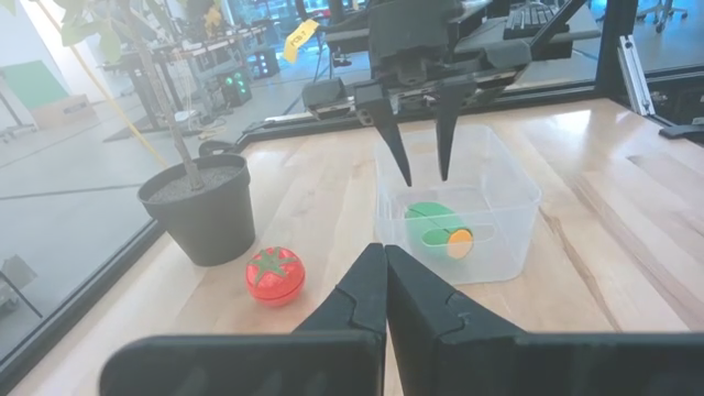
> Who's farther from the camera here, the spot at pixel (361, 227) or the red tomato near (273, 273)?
Seen from the camera, of the spot at pixel (361, 227) and the red tomato near (273, 273) the further one is the spot at pixel (361, 227).
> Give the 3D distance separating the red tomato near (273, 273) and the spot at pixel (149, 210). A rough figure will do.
Between the red tomato near (273, 273) and the spot at pixel (149, 210), the distance is 16 cm.
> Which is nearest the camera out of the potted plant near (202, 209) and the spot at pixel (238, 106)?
Looking at the potted plant near (202, 209) and the spot at pixel (238, 106), the camera sits closer to the potted plant near (202, 209).
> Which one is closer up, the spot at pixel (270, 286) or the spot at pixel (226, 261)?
Of the spot at pixel (270, 286) and the spot at pixel (226, 261), the shallower in depth is the spot at pixel (270, 286).
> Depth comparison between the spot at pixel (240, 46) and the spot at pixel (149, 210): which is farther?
Measured from the camera, the farther of the spot at pixel (240, 46) and the spot at pixel (149, 210) is the spot at pixel (240, 46).
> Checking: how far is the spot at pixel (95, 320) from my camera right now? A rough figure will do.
The camera is separated from the spot at pixel (95, 320) by 36 cm.
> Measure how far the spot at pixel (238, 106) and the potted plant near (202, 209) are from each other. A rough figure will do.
The vector from the spot at pixel (238, 106) to the potted plant near (202, 209) has a length of 463 cm.
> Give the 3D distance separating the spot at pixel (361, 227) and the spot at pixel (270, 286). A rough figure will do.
The distance of the spot at pixel (361, 227) from the spot at pixel (270, 286) is about 15 cm.
